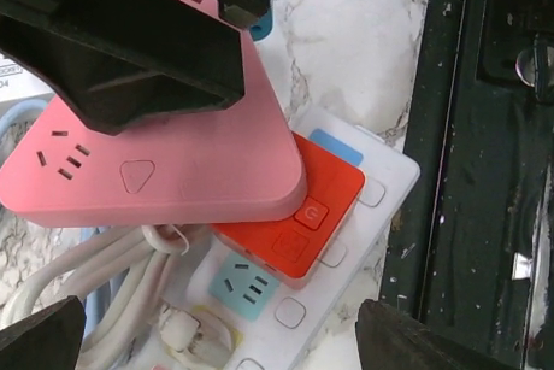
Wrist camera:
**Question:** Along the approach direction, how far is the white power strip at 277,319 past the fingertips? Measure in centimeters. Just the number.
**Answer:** 6.2

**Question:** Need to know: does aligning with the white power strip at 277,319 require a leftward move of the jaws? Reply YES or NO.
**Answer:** NO

